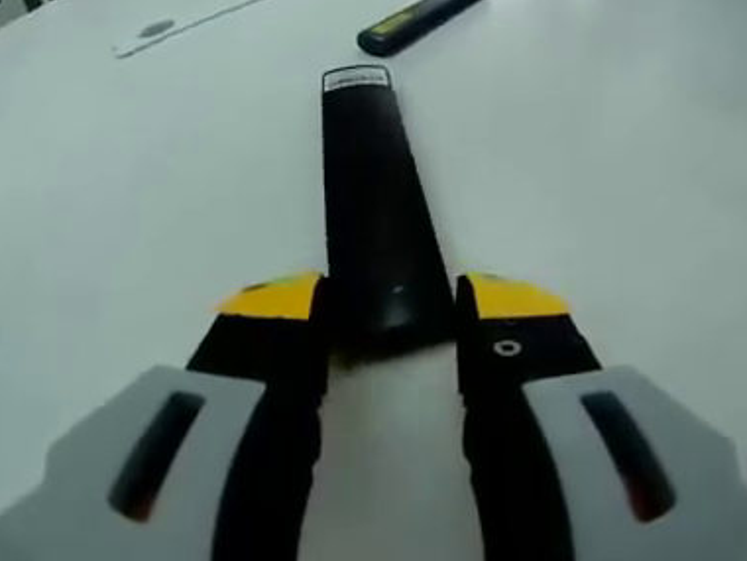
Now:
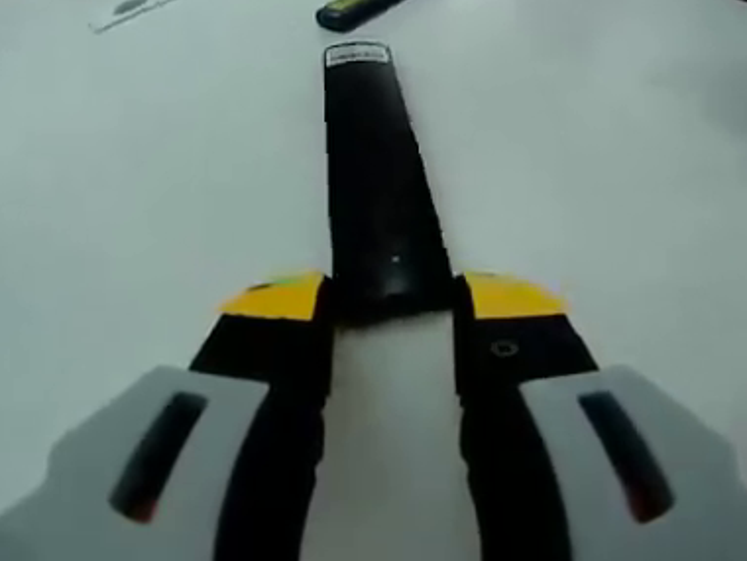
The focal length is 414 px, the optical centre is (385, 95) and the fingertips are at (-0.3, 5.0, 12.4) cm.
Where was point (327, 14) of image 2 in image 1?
[370, 38]
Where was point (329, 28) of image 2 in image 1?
[369, 52]
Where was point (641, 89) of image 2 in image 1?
[667, 103]
